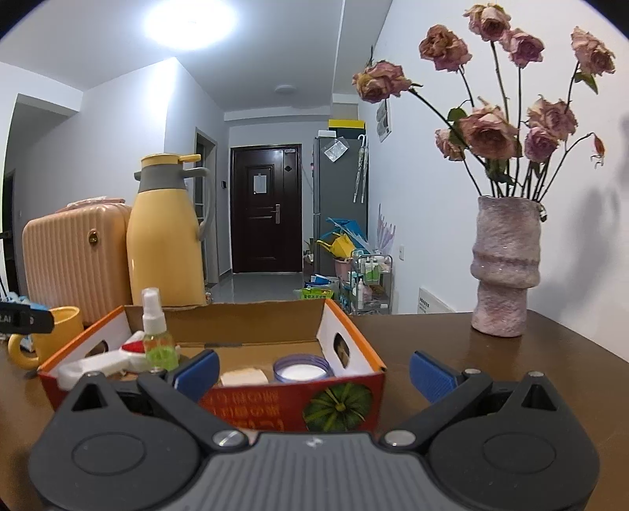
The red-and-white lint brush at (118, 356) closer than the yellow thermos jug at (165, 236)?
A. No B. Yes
B
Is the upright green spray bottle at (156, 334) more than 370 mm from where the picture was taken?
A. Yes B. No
B
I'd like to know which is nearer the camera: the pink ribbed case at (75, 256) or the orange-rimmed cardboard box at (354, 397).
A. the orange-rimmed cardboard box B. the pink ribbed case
A
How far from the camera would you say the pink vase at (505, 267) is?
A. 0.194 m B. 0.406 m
B
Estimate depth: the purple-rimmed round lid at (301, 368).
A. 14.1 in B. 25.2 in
A
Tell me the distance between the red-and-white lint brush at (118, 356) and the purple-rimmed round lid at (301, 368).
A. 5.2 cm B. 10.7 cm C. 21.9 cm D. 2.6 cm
C
